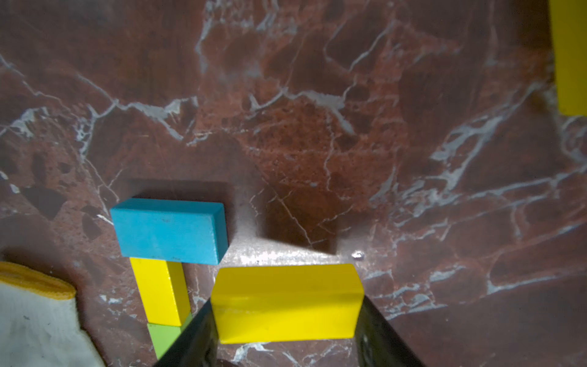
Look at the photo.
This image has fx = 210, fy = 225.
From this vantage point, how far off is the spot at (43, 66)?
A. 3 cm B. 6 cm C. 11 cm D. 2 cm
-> C
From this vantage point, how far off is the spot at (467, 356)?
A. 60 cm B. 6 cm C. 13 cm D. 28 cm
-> C
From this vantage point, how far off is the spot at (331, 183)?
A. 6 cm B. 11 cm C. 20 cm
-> B
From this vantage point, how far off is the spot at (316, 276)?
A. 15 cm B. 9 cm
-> B
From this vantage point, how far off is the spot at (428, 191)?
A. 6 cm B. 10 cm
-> B
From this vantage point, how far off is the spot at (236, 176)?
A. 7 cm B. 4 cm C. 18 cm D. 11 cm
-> D
